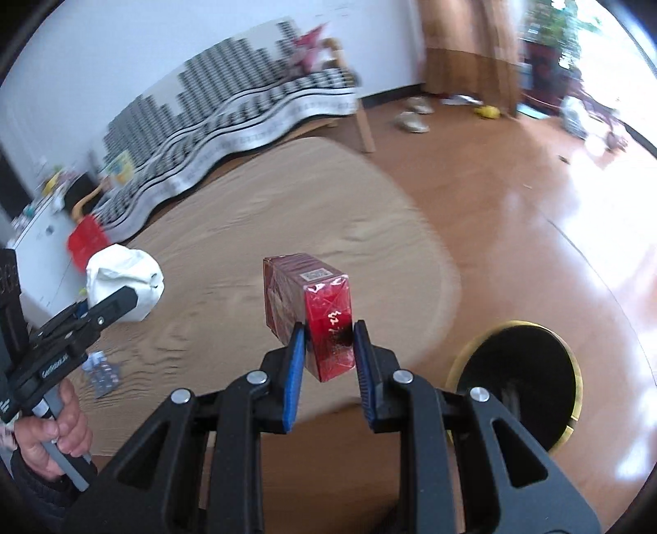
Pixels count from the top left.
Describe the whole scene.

Two black grippers are at work over a rounded wooden table, one holding a red box and the other a crumpled white item. Behind the table is a seat draped in a black and white patterned cover, against a white wall. A black bin with a gold rim stands on the shiny brown floor, and bright light comes in at the upper right.

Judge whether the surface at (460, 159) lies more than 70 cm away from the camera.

Yes.

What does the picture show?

A gripper holds a small red box above a wooden table in a room, with another gripper working at the left.

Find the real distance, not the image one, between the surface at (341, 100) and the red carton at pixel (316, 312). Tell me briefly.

They're about 110 cm apart.

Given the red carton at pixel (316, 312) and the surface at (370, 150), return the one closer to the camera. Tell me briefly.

The red carton at pixel (316, 312) is the nearer one.

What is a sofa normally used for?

It is used for sitting or lounging on.

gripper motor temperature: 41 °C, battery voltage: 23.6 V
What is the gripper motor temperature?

41 °C

